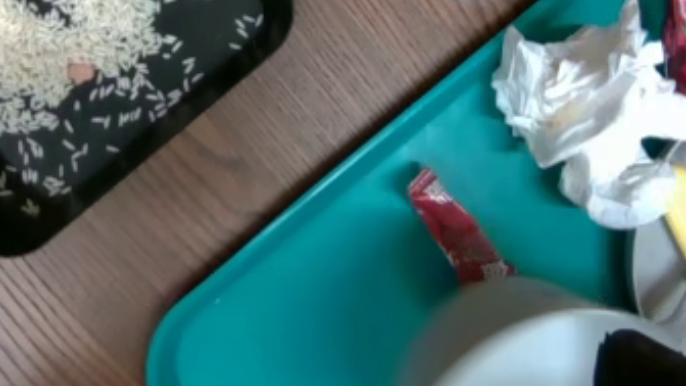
<question>If the robot picked up the red candy wrapper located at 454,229, which horizontal direction would it need to carry it to reach the teal tray located at 282,342?</question>
<answer>left</answer>
<question>Would the fingertips undershoot the teal tray located at 282,342 if the gripper advanced 300 mm? Yes or no?</question>
<answer>no</answer>
<question>To get to the red candy wrapper, what vertical direction in the photo does the teal tray located at 282,342 need to move in?</question>
<answer>up</answer>
<question>Assess: does a 100 mm forward motion of the gripper take the fingertips past the red candy wrapper? Yes or no?</question>
<answer>no</answer>
